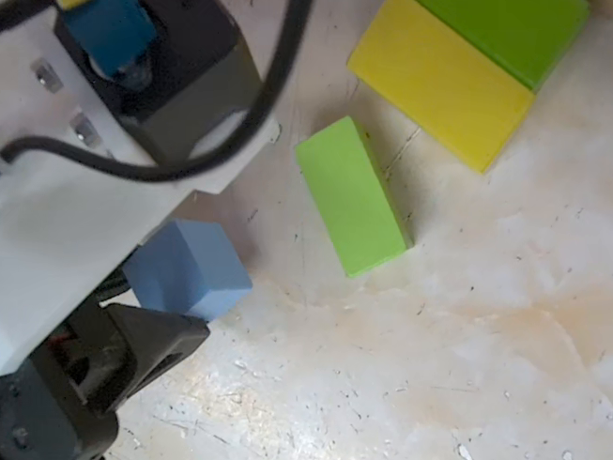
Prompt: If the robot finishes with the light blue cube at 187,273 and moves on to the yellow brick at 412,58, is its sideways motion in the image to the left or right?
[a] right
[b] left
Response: [a]

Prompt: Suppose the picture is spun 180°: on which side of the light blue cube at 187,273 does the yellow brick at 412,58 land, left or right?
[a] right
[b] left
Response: [b]

